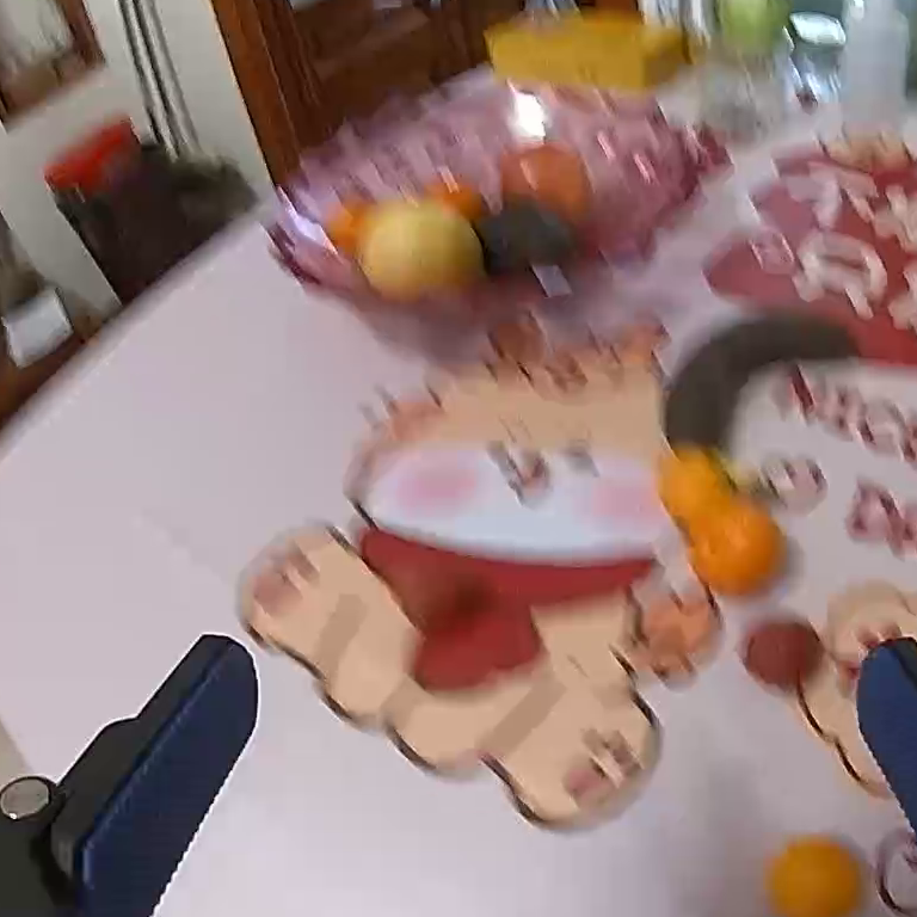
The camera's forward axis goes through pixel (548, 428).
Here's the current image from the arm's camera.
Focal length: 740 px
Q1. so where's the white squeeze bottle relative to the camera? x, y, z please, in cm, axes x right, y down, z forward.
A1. (29.0, -33.4, 54.5)

